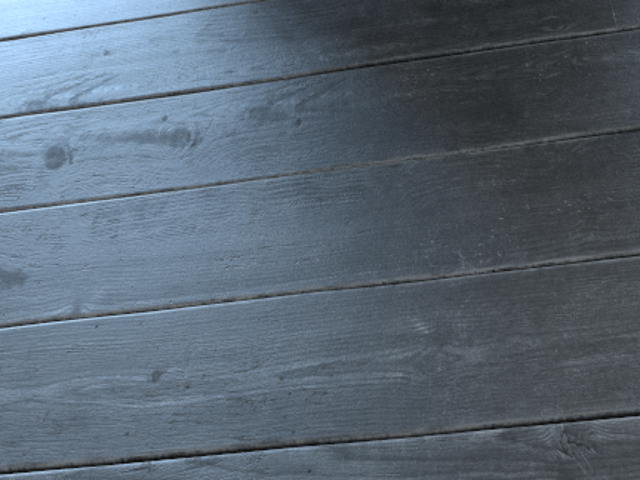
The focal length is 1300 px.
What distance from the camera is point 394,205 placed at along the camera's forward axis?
4.39ft

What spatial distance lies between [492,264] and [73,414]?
41cm

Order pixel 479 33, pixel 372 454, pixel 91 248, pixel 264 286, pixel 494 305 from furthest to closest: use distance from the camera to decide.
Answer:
1. pixel 479 33
2. pixel 91 248
3. pixel 264 286
4. pixel 494 305
5. pixel 372 454

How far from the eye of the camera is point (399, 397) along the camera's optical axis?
117 centimetres

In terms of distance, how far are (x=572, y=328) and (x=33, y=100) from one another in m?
0.76

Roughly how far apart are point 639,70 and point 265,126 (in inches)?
16.4

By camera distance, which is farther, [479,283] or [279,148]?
[279,148]

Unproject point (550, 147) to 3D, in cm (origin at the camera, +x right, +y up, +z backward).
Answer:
(24, 9, -135)

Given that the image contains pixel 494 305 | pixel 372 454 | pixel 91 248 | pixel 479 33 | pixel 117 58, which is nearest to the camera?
pixel 372 454

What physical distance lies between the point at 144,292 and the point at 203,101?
0.98 ft

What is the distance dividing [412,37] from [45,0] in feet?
1.84

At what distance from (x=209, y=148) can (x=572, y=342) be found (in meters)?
0.50

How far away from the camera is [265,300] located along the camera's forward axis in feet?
4.21

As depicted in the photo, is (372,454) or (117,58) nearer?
(372,454)

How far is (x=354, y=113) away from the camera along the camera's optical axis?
146 centimetres

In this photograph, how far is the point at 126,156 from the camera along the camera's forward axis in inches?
58.9

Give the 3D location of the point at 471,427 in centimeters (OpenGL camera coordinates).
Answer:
(13, -15, -113)

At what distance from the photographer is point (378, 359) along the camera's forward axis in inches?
47.3

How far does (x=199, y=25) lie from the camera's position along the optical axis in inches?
65.1

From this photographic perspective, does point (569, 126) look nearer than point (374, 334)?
No

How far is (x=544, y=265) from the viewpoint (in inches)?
48.8

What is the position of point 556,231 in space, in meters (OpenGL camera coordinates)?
(0.22, 0.01, -1.26)

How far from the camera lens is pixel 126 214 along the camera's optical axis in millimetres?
1421
